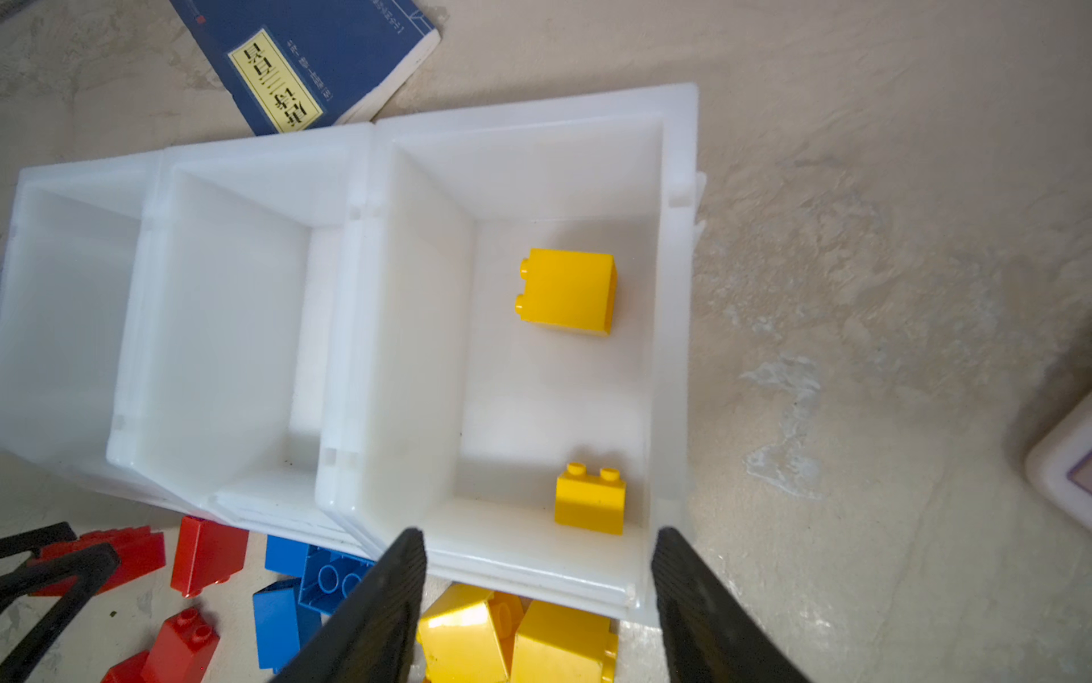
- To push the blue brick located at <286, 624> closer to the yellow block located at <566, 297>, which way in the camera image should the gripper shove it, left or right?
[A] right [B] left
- [A]
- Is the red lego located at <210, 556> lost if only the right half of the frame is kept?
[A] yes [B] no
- [A]
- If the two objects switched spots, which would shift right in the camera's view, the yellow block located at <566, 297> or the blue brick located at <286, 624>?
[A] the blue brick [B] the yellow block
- [A]
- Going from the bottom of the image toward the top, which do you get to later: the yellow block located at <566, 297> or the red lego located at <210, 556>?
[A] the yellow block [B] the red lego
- [A]
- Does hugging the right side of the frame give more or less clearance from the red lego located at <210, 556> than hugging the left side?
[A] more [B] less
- [A]
